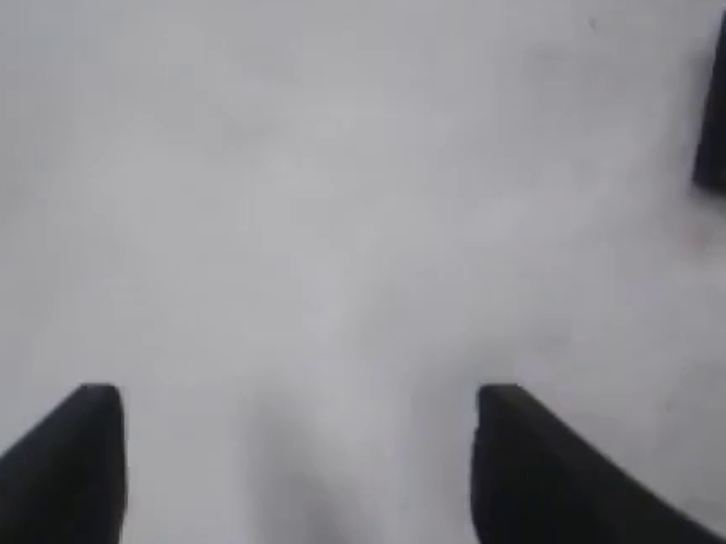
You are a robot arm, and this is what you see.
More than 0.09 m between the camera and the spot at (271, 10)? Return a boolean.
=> True
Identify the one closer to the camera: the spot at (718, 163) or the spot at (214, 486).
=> The spot at (718, 163)
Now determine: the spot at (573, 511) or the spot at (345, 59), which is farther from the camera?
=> The spot at (345, 59)
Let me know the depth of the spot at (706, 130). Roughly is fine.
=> 0.17 m
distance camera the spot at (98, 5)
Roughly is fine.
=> 0.20 m
